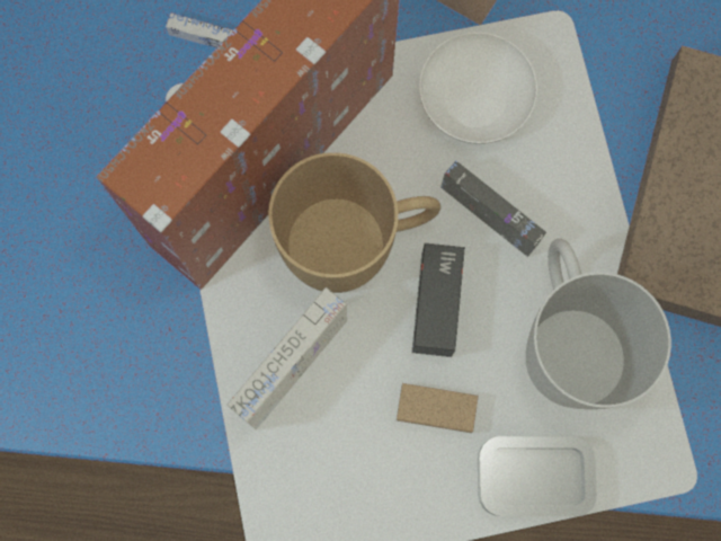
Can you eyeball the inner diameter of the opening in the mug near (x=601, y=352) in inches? 4
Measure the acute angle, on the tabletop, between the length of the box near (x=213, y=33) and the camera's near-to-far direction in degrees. 75
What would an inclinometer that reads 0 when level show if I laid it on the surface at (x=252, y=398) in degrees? 0
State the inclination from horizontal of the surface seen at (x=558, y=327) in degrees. 0
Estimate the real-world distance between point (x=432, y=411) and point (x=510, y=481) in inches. 3
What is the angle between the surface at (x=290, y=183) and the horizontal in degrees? 89
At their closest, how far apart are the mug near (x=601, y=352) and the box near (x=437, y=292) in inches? 2
